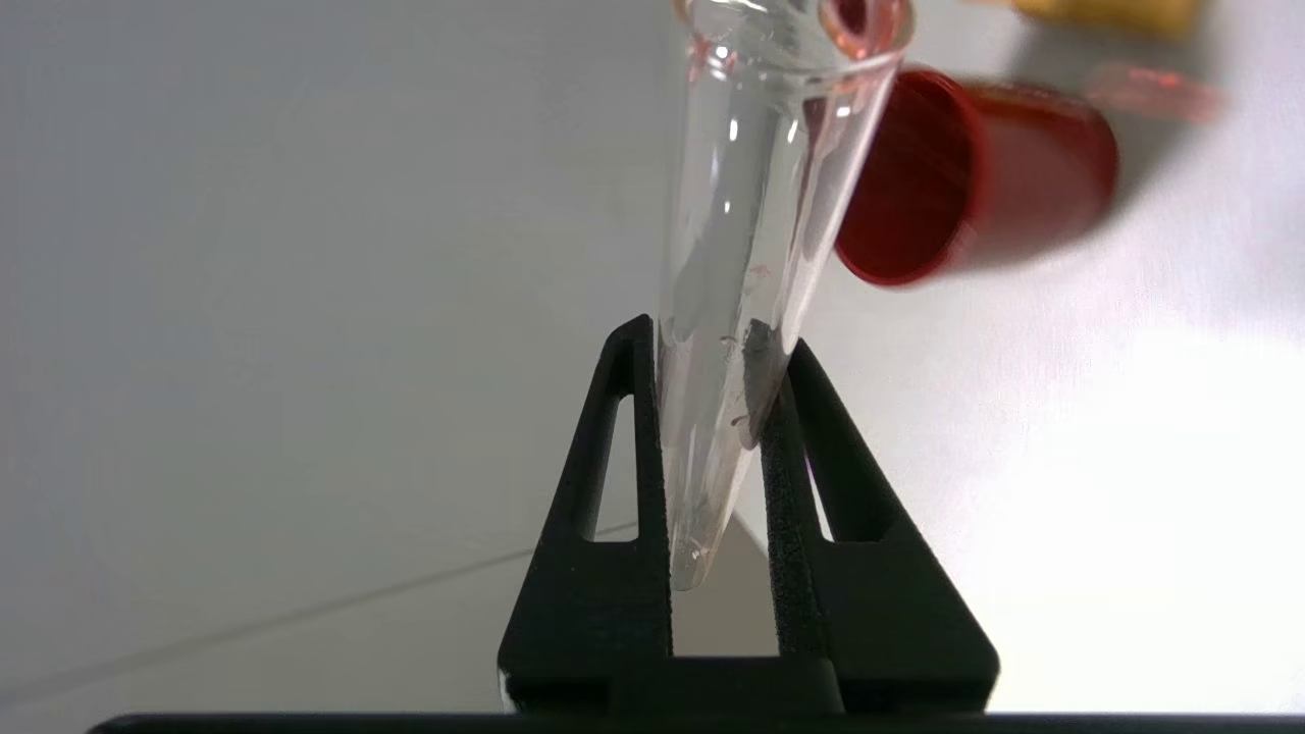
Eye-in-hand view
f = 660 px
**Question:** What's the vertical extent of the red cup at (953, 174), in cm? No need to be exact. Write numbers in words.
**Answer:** nine centimetres

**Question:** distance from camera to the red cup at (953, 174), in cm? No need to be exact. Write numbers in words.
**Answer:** twenty-nine centimetres

